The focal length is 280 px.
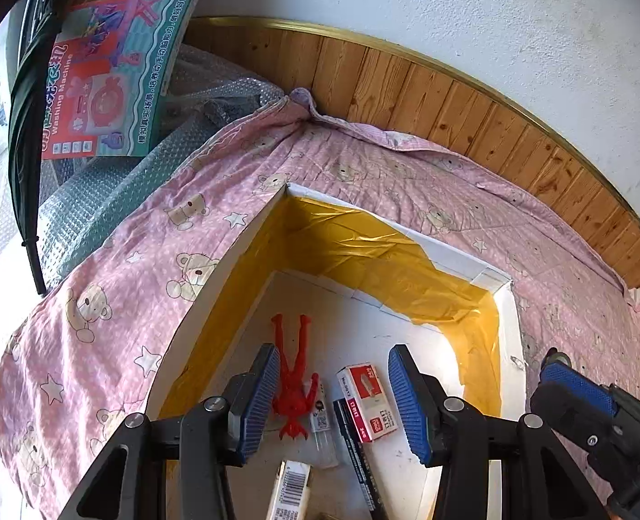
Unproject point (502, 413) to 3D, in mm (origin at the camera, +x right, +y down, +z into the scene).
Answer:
(134, 111, 151)

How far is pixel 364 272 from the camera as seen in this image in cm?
27.1

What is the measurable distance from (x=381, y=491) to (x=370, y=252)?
0.735 feet

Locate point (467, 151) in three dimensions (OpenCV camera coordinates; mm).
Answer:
(321, -245, 524)

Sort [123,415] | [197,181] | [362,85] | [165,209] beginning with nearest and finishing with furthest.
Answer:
[123,415]
[165,209]
[197,181]
[362,85]

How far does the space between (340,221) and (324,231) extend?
0.070ft

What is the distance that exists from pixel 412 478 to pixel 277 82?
0.722 meters

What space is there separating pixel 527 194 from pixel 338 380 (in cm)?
60.6

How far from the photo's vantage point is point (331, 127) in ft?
1.833

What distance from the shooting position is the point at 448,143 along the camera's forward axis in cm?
52.8

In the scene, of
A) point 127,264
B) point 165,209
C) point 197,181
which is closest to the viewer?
point 127,264

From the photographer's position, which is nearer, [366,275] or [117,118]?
[366,275]

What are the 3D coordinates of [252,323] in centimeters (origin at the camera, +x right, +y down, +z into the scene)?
(-6.8, 6.2, 26.9)

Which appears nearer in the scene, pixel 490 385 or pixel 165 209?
pixel 490 385

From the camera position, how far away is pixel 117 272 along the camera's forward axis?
0.801 ft

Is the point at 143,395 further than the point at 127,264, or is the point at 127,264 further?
the point at 127,264

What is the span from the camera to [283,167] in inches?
16.55

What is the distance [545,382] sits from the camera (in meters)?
0.090

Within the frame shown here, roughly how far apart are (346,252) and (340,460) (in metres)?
0.191

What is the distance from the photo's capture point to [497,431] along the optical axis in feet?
0.195

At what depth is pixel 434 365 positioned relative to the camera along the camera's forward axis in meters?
0.275

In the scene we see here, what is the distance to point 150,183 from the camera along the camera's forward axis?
0.356 m

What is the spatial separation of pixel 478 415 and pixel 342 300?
0.795ft
